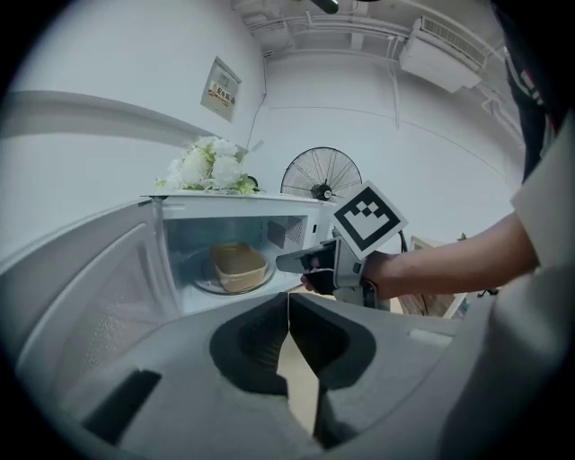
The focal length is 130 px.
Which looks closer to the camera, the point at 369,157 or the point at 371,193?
the point at 371,193

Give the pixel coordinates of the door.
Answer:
(99, 296)

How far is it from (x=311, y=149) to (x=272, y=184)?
31.41 inches

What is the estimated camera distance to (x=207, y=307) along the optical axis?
22.4cm

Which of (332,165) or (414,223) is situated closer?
(332,165)

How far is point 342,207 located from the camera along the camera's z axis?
0.471 feet

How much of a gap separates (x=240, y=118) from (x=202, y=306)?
177.1cm

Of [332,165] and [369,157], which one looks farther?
[369,157]

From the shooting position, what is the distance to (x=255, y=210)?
0.768 ft

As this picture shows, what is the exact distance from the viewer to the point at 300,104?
1.377 meters

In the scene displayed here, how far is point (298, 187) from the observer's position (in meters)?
1.133

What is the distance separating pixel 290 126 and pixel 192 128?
45.13 inches

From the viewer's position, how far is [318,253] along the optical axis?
0.171m

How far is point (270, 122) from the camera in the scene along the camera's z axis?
1520 millimetres

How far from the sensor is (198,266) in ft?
1.112

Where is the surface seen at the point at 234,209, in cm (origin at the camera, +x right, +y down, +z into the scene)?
(-8.5, -2.9, 21.0)

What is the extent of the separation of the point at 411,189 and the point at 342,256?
1.938 metres

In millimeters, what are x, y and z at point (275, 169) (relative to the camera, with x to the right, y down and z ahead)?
(-158, -744, 1653)
